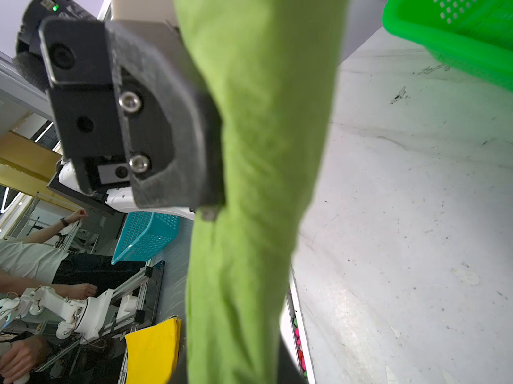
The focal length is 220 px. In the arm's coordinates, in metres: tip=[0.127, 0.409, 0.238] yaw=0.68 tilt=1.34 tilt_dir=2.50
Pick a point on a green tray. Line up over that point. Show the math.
Green tray: at (487, 32)
Spot straight below the gripper: (397, 361)
Gap right in the picture: about 0.248 m
Gap up in the picture: about 0.281 m
Picture right, in the arm's axes = (cos(yaw), sin(yaw)) = (cos(0.68), sin(0.68)) = (0.778, 0.629)
Picture up, in the arm's axes = (-sin(yaw), cos(yaw)) = (-0.629, 0.778)
Move = gap right * picture right + gap up * picture up = 0.248 * (0.778, 0.629) + 0.281 * (-0.629, 0.778) = (0.016, 0.375) m
Goal = tip + move = (0.127, 0.409) + (0.016, 0.375) = (0.143, 0.784) m
Distance to move = sqrt(0.016^2 + 0.375^2) = 0.375 m
Already lined up (within 0.02 m)? 0.375 >= 0.02, so no
